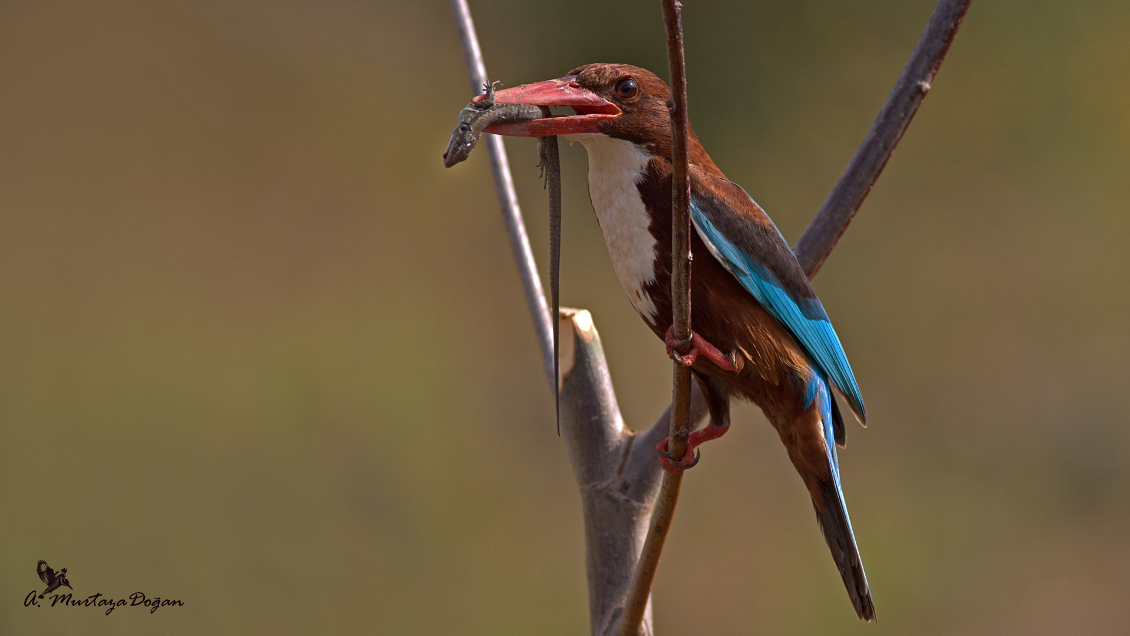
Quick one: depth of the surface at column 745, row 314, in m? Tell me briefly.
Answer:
It's about 0.401 m away.
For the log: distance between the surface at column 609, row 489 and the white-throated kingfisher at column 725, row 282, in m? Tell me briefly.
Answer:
Straight line: 0.106 m.
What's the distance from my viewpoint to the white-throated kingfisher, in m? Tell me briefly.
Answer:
Approximately 0.403 m.
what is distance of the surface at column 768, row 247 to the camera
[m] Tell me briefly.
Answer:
Its depth is about 0.406 m.
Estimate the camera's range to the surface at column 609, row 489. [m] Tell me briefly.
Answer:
About 0.452 m.
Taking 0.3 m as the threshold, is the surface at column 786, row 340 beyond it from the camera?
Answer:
yep
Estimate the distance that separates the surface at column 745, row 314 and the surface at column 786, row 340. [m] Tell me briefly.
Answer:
approx 0.022 m
